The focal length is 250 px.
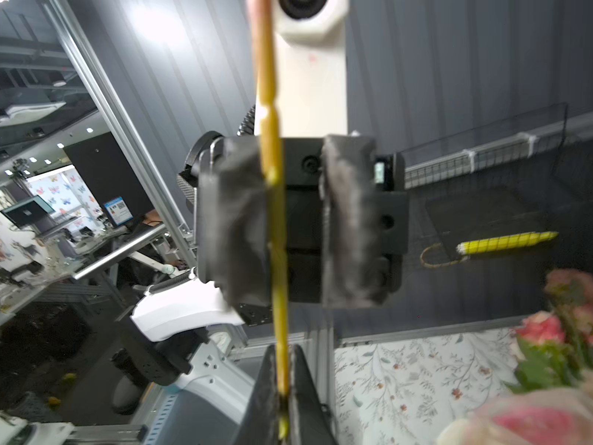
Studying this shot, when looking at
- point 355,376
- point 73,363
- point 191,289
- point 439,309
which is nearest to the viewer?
point 191,289

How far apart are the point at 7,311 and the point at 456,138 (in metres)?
3.088

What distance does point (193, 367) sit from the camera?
37.3 cm

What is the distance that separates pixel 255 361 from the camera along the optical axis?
2.372 feet

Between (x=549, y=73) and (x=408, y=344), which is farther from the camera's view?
(x=408, y=344)

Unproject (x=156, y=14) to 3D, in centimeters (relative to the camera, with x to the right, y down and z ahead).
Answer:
(-25.7, -35.8, 43.8)

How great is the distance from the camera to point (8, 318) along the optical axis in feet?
6.010

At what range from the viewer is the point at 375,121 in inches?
18.93

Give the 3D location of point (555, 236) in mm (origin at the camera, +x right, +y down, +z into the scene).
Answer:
(373, 19, 381)

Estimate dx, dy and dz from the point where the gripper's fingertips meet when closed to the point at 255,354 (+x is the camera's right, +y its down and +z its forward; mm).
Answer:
(-120, 317, 648)

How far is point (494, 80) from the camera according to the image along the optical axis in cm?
43.4

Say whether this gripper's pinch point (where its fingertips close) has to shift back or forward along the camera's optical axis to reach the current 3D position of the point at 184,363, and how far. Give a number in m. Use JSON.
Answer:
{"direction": "forward", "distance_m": 0.269}

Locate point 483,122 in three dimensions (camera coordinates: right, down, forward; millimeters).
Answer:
(334, -168, 460)

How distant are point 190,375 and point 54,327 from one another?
2.789 metres

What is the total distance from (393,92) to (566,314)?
1.690 ft

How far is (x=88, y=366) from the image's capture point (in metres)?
2.029

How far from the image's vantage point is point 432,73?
438mm

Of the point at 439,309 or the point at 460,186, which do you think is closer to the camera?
the point at 460,186

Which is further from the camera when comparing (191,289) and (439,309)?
(439,309)

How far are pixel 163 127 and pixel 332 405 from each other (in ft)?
2.241

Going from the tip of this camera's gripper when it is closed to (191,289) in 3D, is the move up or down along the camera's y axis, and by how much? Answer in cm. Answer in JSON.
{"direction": "down", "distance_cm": 2.4}

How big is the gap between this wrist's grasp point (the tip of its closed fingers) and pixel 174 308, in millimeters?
255

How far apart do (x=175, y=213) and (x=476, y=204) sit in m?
0.655

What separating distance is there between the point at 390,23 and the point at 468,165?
0.272 metres

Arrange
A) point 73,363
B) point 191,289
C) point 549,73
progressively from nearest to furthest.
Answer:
1. point 191,289
2. point 549,73
3. point 73,363

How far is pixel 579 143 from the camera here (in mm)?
448

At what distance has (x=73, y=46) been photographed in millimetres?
458
